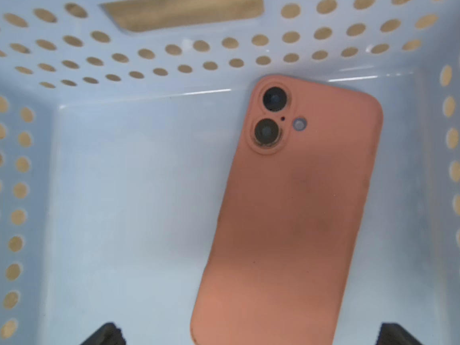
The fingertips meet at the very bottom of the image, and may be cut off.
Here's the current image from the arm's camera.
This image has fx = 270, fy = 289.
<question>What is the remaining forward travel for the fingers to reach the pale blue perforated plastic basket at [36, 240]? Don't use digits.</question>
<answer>seven centimetres</answer>
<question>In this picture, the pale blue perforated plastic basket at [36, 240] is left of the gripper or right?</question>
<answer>left</answer>
